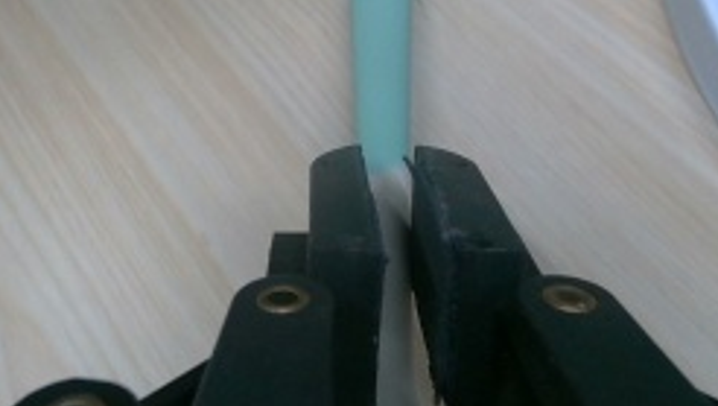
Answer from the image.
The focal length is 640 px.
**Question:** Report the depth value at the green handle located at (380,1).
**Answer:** About 11.7 cm from the camera.

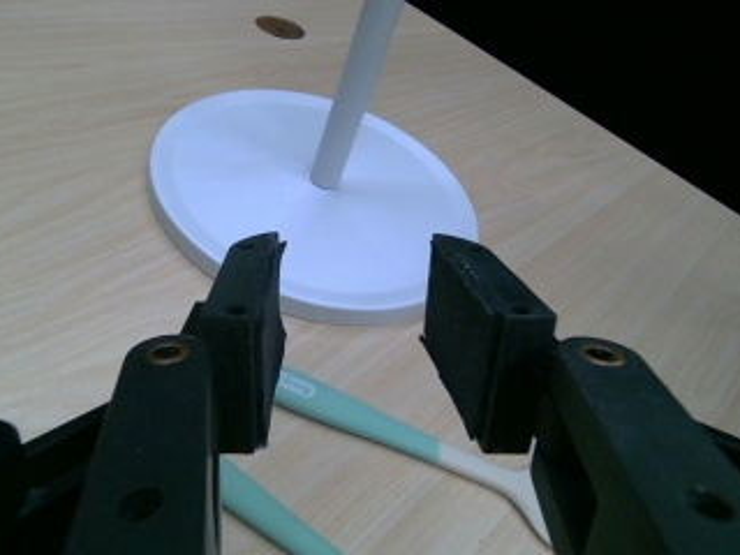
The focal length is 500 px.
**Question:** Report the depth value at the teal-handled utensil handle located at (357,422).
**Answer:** About 21.6 cm from the camera.

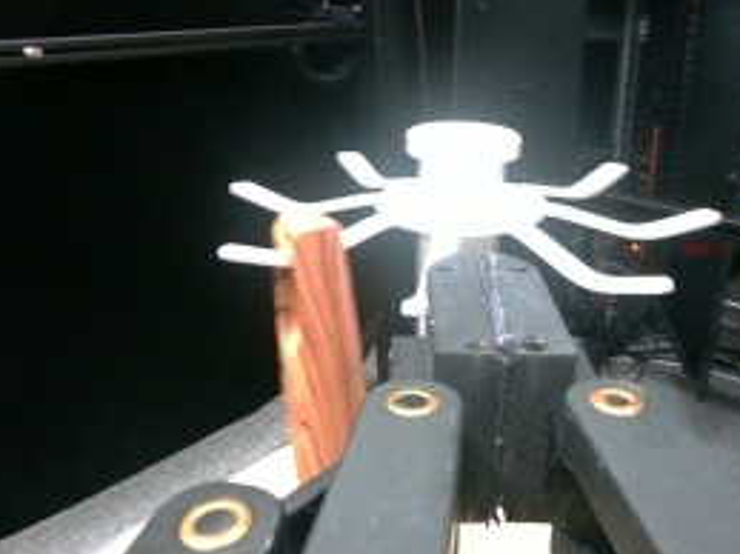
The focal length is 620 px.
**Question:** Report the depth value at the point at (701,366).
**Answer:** About 157.0 cm from the camera.

